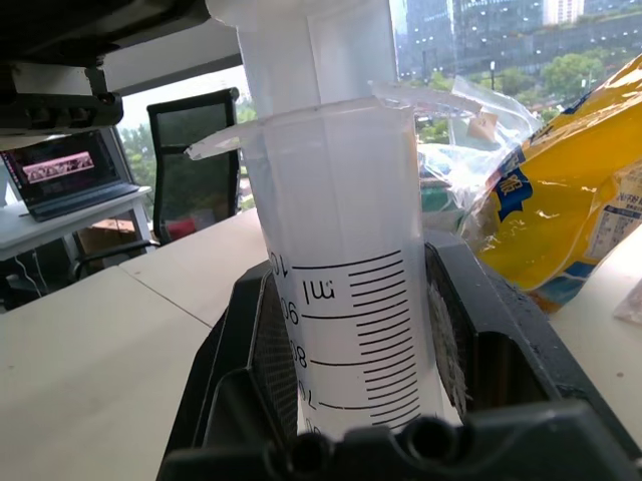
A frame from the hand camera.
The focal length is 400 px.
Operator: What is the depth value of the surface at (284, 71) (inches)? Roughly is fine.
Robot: Maybe 3 inches.
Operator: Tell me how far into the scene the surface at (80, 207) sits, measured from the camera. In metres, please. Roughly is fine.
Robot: About 1.05 metres.
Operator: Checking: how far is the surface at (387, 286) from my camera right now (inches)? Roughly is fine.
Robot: Roughly 3 inches from the viewpoint.
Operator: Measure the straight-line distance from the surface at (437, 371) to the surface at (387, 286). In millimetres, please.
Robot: Approximately 28 millimetres.
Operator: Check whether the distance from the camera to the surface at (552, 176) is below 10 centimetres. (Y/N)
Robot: N.
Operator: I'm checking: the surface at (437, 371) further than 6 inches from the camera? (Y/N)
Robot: N.
